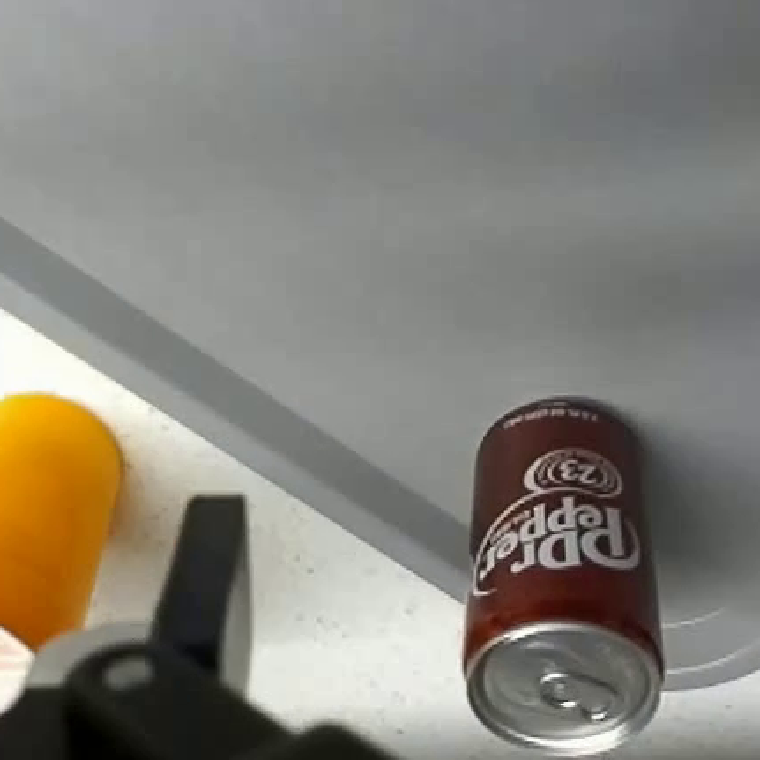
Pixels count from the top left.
(1) With the least rotation, the arm should get the orange cup off the edge of the image. Should the camera yaw right or left?
Solution: right
(2) Suppose another picture is butted against this photo's right edge. Is the orange cup nearer that shared border than the opposite edge?
Solution: no
(3) Sharing only one half of the picture, right or left, which half would mostly leave out the grey tray @ x=554, y=92?
Solution: left
